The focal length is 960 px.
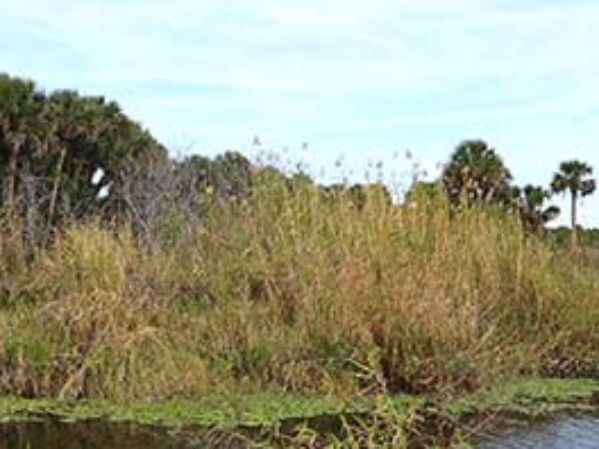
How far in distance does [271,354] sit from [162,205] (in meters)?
7.75

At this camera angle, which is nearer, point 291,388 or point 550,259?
point 291,388

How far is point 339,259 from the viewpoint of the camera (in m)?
11.0

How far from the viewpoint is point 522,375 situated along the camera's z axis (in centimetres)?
1152

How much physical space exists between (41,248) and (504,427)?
254 inches

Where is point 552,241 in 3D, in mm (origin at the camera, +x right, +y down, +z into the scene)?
(3626, 248, 14107)

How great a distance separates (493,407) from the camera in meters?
9.77

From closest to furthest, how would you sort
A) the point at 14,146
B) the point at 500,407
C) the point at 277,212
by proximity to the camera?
the point at 500,407, the point at 277,212, the point at 14,146

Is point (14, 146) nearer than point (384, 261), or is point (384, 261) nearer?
point (384, 261)

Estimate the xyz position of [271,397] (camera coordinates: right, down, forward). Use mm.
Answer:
(-297, 1787, 9872)

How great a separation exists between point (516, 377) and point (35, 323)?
554 centimetres

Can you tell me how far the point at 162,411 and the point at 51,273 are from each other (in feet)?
9.29

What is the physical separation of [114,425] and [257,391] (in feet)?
5.82

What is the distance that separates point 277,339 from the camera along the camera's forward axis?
34.8 ft

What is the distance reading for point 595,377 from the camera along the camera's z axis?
11708mm

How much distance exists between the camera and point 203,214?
13730 millimetres

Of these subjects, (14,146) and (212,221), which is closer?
(212,221)

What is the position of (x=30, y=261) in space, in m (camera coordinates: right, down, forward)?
(-3.54, 0.49, 12.46)

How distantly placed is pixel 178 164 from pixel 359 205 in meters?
12.7

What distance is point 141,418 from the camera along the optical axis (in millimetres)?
9171

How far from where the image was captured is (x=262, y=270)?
11419mm

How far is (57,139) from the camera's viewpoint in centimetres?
2463

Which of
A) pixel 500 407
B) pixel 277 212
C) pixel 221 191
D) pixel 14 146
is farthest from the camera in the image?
pixel 14 146
